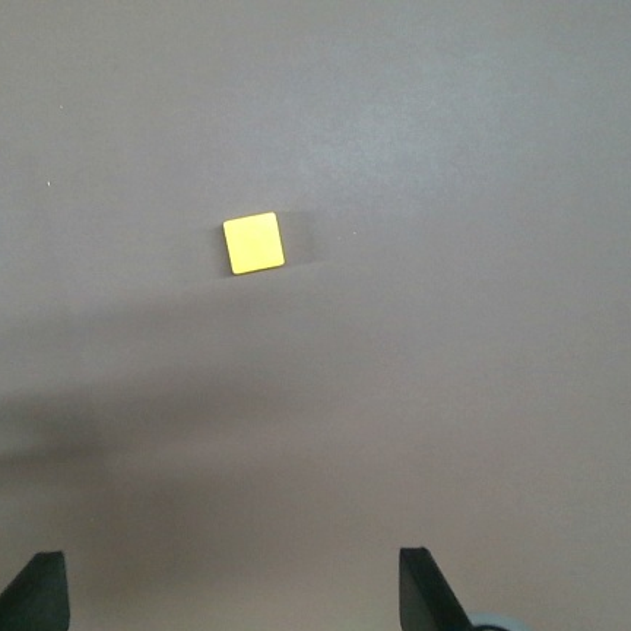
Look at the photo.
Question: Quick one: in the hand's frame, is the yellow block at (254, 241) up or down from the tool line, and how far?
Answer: up 4.8 inches

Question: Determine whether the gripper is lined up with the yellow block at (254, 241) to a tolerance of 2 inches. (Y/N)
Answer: N

